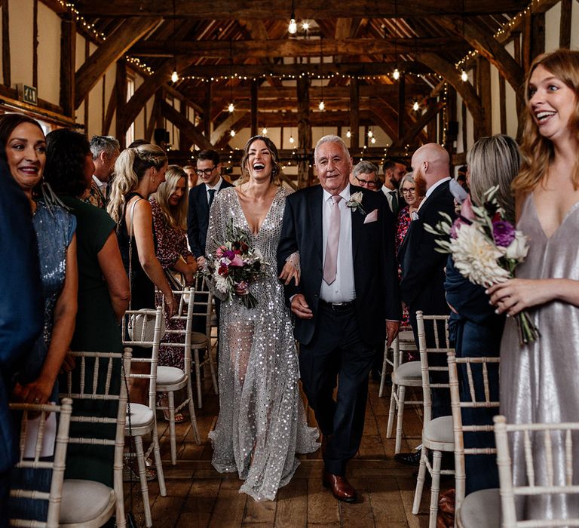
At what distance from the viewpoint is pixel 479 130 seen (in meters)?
12.2

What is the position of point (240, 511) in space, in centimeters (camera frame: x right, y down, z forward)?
(-25, 128, 334)

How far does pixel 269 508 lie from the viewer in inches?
133

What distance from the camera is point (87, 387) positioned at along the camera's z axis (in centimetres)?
258

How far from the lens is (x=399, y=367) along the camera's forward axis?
4055 millimetres

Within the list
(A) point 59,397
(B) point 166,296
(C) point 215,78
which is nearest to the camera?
(A) point 59,397

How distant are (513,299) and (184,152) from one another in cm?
1405

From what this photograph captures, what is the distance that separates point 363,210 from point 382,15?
26.5ft

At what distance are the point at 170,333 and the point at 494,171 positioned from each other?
9.27ft

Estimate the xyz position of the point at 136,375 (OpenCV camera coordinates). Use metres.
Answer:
(-0.86, 0.63, 3.62)

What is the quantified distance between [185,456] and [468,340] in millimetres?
2172

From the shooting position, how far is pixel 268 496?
347 centimetres

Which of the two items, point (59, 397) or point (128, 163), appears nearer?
point (59, 397)

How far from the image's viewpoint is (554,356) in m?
1.89

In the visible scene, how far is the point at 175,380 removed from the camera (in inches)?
151

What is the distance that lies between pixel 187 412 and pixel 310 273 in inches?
86.9

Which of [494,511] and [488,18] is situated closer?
[494,511]

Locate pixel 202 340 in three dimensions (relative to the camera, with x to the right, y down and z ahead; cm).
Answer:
(-68, 60, 505)

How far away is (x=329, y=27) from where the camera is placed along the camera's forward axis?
738 inches

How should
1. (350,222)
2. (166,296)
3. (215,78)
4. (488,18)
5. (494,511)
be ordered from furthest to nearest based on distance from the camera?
1. (215,78)
2. (488,18)
3. (166,296)
4. (350,222)
5. (494,511)

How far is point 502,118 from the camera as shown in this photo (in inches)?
479

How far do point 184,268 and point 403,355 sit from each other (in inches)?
78.8

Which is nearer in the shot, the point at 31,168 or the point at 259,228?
the point at 31,168
